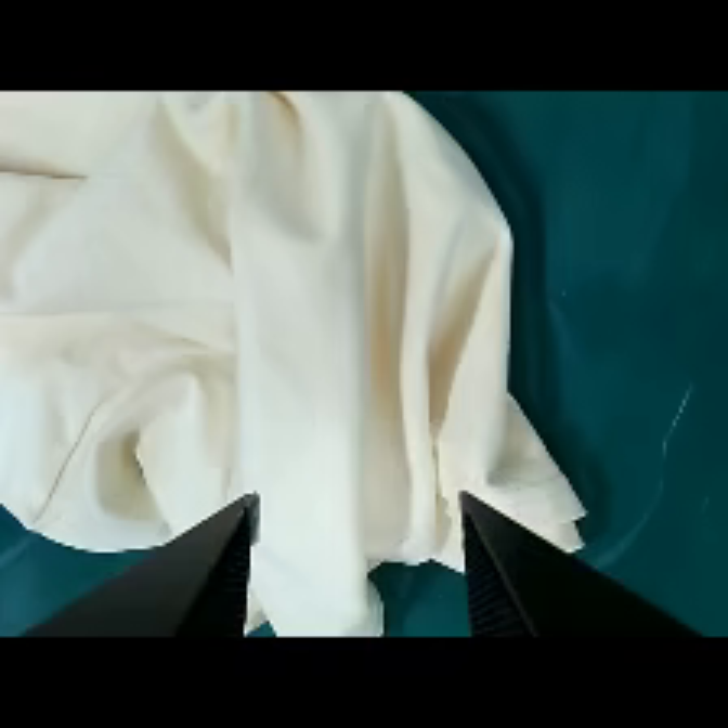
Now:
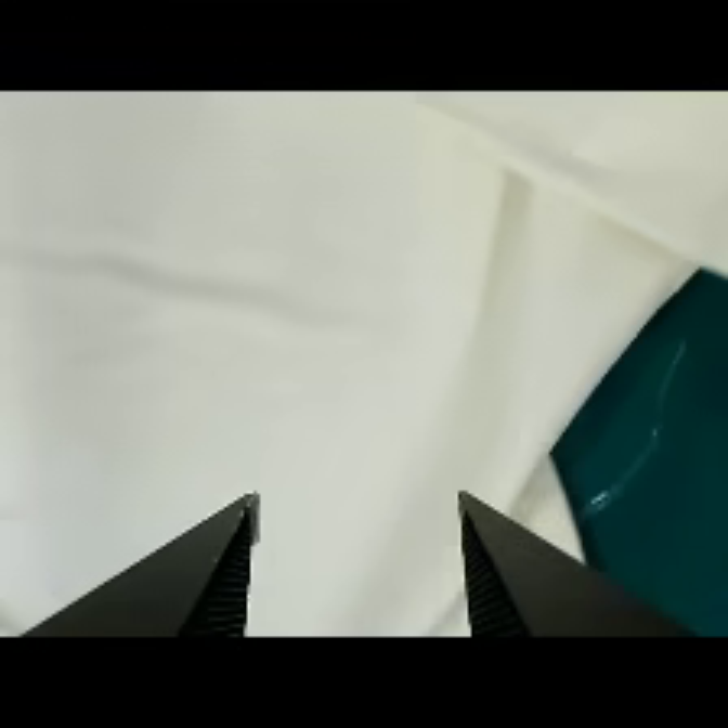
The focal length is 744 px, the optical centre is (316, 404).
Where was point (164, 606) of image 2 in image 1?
on the gripper
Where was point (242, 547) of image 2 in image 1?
on the gripper
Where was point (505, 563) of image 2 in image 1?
on the gripper
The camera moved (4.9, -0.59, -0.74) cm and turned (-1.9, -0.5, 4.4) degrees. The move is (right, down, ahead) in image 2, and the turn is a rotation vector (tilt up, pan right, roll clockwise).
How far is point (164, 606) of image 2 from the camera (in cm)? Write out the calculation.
Match in image 1: it moves with the camera, so can't triangulate
Depth: about 11.3 cm
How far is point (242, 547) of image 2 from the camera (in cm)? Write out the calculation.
Match in image 1: it moves with the camera, so can't triangulate
Depth: about 15.1 cm
